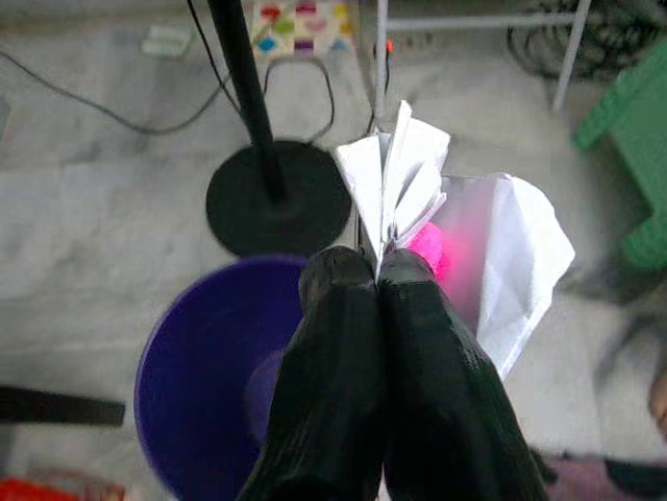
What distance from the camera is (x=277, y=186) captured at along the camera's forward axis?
761 millimetres

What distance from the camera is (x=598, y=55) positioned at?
947 millimetres

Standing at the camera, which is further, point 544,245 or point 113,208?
point 113,208

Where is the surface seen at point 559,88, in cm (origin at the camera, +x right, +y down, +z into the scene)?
(46.9, -33.2, 87.0)

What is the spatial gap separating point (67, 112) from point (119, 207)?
0.900 feet

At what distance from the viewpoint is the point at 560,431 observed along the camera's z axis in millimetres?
673

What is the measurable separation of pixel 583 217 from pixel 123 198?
0.912 metres

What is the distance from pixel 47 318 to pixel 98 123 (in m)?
0.419

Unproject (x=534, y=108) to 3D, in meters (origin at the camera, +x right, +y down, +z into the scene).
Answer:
(0.430, -0.299, 0.899)

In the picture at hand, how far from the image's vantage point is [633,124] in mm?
756

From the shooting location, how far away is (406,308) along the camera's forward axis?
67 millimetres

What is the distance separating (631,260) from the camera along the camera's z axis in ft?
2.569

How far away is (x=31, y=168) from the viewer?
0.858 m

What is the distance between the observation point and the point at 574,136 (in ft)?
2.860

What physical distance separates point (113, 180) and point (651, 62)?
1.011 metres

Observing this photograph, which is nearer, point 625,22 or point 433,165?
point 433,165

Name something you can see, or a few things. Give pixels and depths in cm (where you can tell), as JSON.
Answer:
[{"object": "crumpled white paper", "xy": [414, 167], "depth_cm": 10.4}, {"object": "purple bin", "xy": [199, 376]}]
